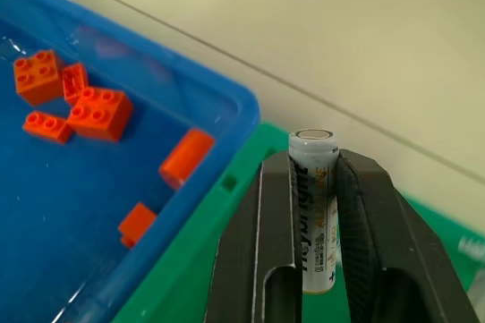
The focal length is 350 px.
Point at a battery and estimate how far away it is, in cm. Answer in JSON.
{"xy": [313, 148], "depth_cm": 8.9}
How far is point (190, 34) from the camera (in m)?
0.291
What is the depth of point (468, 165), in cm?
22.1
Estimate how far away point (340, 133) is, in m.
0.239
